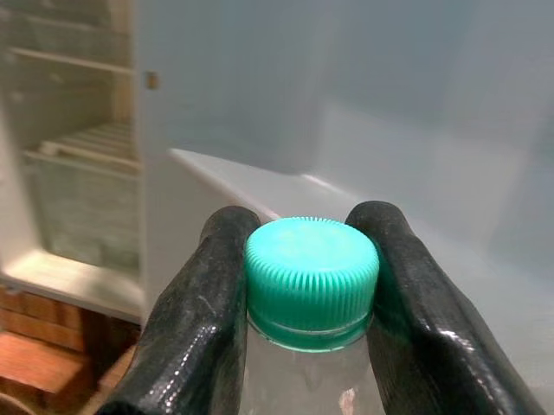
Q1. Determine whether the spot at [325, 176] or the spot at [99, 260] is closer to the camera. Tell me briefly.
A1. The spot at [325, 176], by the look of it.

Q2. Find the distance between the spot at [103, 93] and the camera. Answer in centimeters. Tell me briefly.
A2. 83.8 cm from the camera.

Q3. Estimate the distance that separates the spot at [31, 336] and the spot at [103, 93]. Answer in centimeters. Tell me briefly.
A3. 57.5 cm

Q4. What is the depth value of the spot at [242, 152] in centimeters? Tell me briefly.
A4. 31.2 cm from the camera.

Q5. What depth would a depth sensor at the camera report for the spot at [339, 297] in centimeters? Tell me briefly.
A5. Roughly 6.5 cm from the viewpoint.

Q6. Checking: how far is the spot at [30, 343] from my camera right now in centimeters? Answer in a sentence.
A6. The spot at [30, 343] sits about 75.5 cm away.

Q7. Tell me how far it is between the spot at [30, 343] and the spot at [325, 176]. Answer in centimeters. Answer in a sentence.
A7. The distance is about 81.3 cm.

